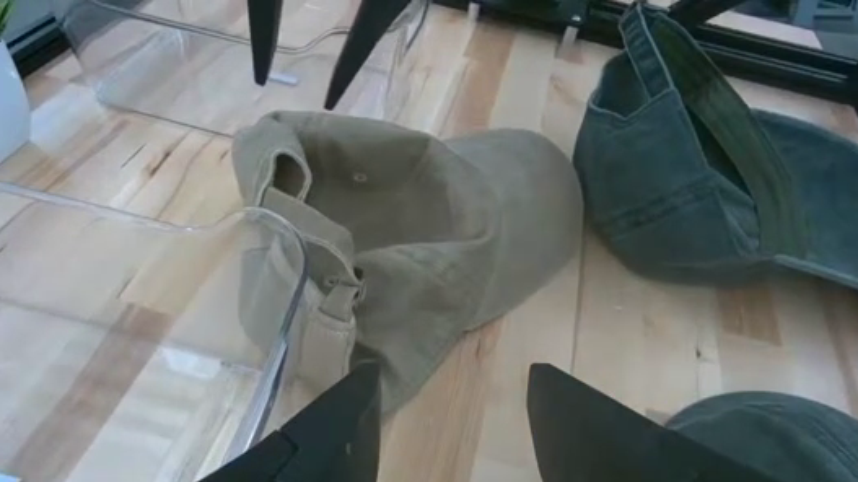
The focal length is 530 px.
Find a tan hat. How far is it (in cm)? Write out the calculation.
Position in the image: (437, 220)
Edges: (389, 409), (412, 130)
Apparent span = √((412 - 389)² + (409 - 130)²) = 280 px
Physical span ≈ 16.7 cm
Distance = focal length × physical span / apparent span = 530 × 16.7 / 280 = 31.6 cm
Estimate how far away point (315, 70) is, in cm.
47.5
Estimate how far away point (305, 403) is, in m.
0.277
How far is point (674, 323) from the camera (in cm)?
33.9
